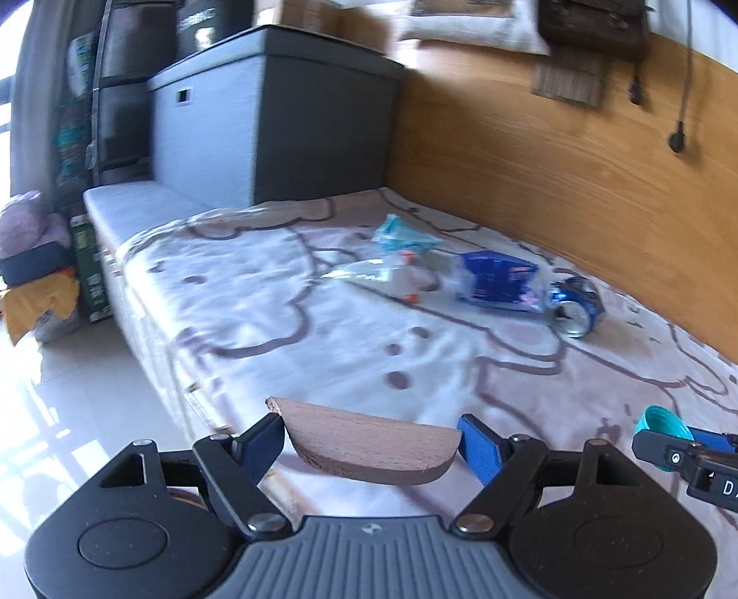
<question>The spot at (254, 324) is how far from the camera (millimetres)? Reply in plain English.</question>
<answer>From the viewpoint of this photo, the spot at (254, 324) is 318 mm away.</answer>
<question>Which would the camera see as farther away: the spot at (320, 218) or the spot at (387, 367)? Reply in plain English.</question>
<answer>Comparing the spot at (387, 367) and the spot at (320, 218), the more distant object is the spot at (320, 218).</answer>
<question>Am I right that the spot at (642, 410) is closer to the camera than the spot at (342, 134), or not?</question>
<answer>Yes.</answer>
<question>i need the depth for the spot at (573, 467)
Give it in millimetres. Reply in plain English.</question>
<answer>From the look of it, the spot at (573, 467) is 81 mm from the camera.</answer>
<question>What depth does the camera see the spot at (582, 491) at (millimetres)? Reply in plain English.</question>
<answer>From where the picture was taken, the spot at (582, 491) is about 61 mm away.</answer>
